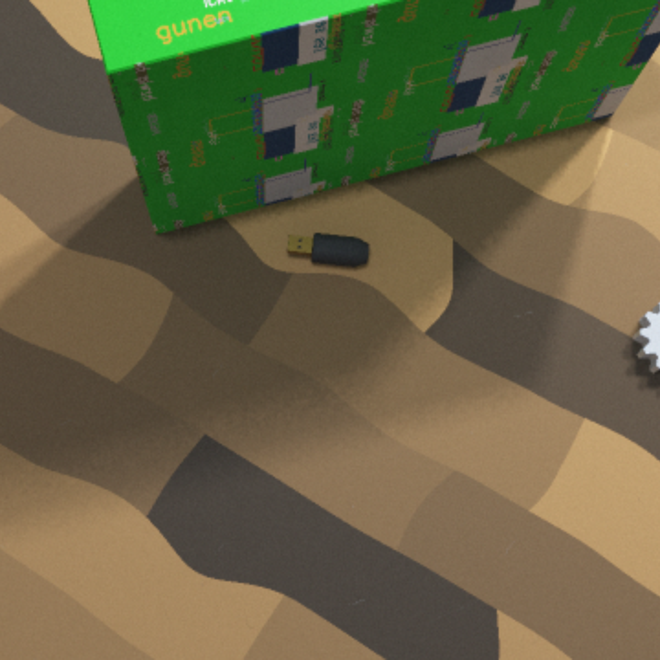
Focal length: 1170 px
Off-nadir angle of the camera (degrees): 14 degrees
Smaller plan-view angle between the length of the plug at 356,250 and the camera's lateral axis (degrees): 6 degrees
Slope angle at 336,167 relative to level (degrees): 90 degrees
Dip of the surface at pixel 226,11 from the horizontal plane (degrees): 0 degrees
